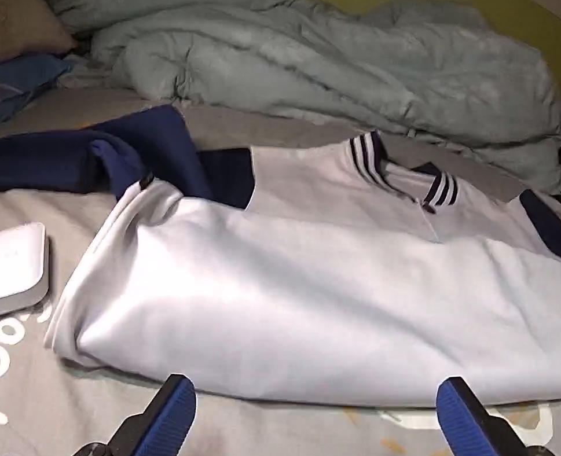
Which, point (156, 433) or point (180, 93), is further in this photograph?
point (180, 93)

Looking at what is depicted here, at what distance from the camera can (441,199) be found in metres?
0.45

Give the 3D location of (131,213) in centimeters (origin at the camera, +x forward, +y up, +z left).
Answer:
(20.2, 1.1, 9.0)

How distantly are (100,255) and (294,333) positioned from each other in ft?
0.36

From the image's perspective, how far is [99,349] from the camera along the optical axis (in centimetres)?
15.8

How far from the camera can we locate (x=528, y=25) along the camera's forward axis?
826 mm

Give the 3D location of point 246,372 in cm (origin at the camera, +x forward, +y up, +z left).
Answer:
(16.8, -7.2, 1.8)

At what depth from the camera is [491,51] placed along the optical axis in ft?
2.00

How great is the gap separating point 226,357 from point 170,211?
114 millimetres

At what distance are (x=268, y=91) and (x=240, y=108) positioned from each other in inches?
2.42

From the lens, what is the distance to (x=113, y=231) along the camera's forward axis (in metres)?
0.18

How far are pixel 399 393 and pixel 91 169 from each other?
0.34m

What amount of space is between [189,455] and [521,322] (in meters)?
0.25

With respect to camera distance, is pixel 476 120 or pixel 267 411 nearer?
pixel 267 411

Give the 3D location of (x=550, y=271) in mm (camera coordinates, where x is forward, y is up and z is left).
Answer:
(287, -34, -276)

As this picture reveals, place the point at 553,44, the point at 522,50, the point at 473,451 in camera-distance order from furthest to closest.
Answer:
the point at 553,44 > the point at 522,50 > the point at 473,451

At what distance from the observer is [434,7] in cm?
79.4

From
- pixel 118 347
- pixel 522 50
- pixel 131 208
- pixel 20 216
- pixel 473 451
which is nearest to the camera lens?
pixel 473 451

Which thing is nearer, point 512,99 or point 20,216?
point 20,216

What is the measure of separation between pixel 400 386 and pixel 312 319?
0.06m

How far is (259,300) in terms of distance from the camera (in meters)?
0.18

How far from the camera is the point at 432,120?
63.8cm

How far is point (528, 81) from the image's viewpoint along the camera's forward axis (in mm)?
598
